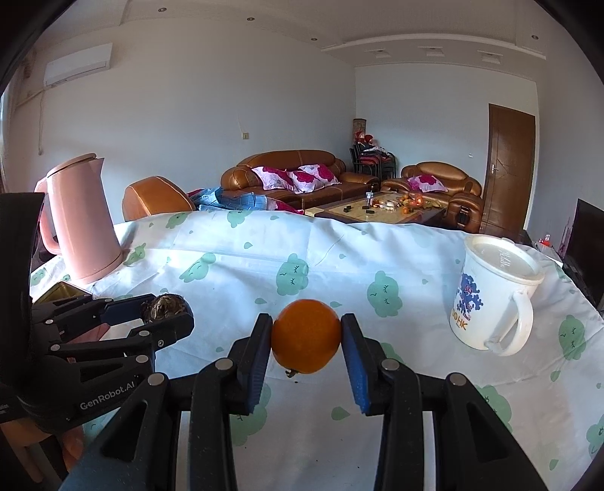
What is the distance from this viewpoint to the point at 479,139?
8.487ft

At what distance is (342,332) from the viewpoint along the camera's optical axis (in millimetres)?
110

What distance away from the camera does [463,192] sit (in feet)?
8.806

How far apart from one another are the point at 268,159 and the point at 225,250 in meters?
2.655

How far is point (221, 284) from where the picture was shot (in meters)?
0.293

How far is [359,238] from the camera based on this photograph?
0.310m

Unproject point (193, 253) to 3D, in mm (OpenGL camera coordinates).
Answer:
(-180, 11, -346)

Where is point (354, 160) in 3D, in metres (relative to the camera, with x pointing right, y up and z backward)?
(0.891, 1.787, -3.820)

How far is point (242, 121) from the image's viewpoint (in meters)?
2.483

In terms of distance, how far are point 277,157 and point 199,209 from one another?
191.7 centimetres

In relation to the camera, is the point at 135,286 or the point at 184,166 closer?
the point at 135,286

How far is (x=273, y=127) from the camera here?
111.02 inches

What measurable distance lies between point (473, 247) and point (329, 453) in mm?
218

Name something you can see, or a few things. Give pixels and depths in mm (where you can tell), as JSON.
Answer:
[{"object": "pink kettle", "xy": [83, 223]}, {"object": "white lidded mug", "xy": [495, 295], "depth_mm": 151}]

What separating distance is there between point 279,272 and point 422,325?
0.194 m

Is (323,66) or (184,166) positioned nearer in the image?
(184,166)

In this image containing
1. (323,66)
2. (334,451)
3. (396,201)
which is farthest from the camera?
(323,66)

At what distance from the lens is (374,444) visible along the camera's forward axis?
4.60 inches
